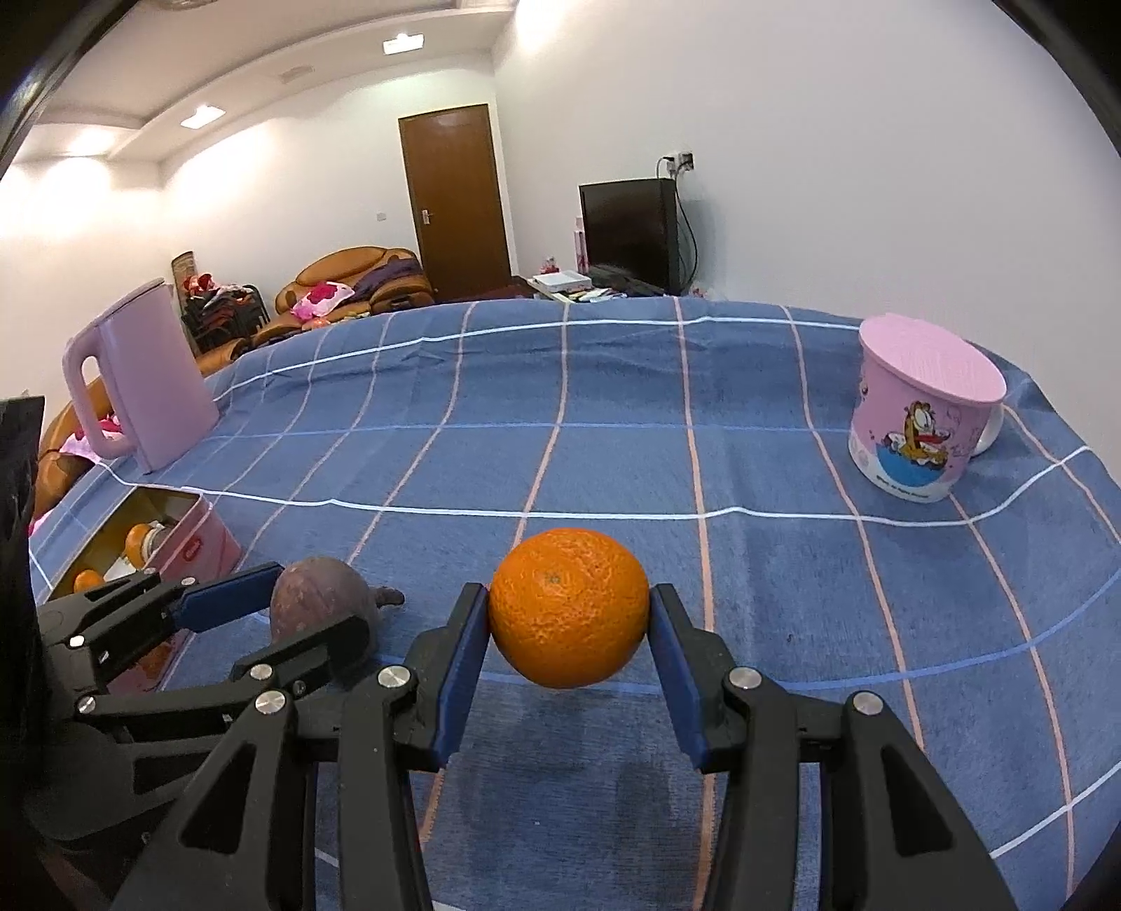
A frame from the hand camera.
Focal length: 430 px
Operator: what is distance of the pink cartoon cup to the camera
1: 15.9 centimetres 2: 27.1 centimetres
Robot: 1
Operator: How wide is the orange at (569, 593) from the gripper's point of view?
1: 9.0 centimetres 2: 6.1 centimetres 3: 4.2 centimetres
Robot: 3
